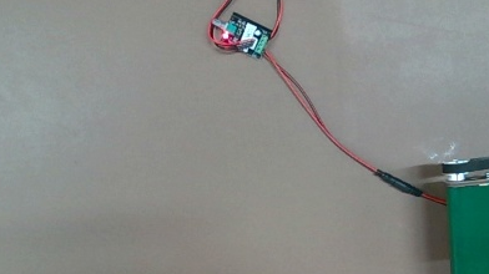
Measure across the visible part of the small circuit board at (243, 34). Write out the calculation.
True span ≈ 4.8 cm
Edges: (226, 26), (266, 45)
Span in pixels = √((266 - 226)² + (45 - 26)²) = 44 px
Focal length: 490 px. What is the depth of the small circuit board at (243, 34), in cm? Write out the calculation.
Distance from the camera = focal length × true span / span in pixels = 490 × 4.8 / 44 = 53.5 cm
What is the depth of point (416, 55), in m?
0.549
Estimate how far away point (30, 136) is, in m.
0.571
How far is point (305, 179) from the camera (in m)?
0.572
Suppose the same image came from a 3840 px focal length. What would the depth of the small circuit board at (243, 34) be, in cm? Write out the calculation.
Distance from the camera = focal length × true span / span in pixels = 3840 × 4.8 / 44 = 418.9 cm
